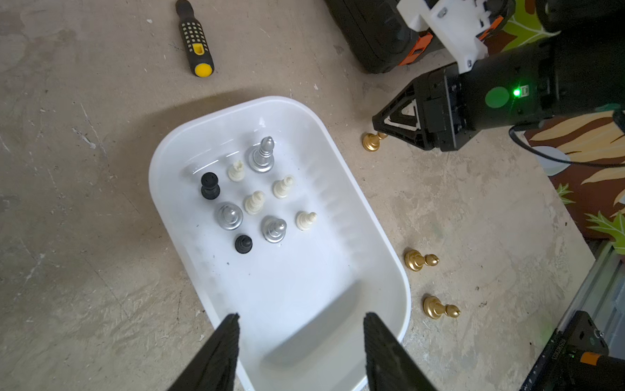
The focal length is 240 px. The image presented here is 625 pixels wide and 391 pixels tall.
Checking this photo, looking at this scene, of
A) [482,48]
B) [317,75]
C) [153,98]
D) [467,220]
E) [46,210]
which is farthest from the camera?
[467,220]

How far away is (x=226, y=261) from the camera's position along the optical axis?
0.233 metres

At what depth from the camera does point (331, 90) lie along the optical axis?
1.118 ft

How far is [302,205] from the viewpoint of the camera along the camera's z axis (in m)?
0.278

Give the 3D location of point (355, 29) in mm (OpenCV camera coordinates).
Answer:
(61, -225, 343)

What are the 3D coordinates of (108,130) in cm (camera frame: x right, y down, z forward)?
(-20.1, -6.0, 22.5)

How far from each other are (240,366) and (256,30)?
36.0 cm

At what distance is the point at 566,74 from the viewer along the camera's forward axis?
0.163 meters

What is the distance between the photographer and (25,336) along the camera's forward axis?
0.171 m

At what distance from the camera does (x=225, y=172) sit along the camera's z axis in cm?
25.3

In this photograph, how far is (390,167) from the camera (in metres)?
0.346

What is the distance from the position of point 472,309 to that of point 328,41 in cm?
42.1

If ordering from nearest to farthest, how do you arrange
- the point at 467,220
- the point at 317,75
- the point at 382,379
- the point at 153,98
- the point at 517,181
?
the point at 382,379, the point at 153,98, the point at 317,75, the point at 467,220, the point at 517,181

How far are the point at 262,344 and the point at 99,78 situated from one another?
11.85 inches

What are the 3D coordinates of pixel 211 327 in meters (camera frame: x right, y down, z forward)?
(-0.095, 0.115, 0.218)

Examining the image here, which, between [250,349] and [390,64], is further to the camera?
[390,64]

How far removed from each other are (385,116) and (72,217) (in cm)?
32.1

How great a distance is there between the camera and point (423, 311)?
1.009 ft

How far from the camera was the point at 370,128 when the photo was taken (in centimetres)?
35.1

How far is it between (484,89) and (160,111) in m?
0.309

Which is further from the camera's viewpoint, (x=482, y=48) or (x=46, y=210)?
(x=482, y=48)

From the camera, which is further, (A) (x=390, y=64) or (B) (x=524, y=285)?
(B) (x=524, y=285)

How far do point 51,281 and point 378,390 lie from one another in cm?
25.6
